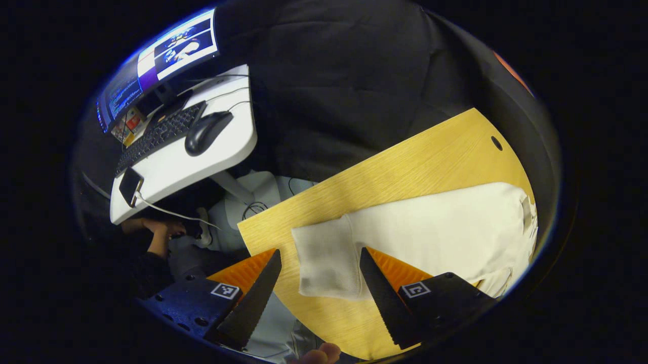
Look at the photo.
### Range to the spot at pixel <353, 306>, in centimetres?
12.7

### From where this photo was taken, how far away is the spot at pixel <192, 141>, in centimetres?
17.9

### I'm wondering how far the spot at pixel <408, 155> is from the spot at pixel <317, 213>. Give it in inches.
6.1

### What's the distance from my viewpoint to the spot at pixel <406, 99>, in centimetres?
51.4

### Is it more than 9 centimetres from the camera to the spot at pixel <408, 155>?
Yes

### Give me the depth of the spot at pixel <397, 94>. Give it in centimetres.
49.9

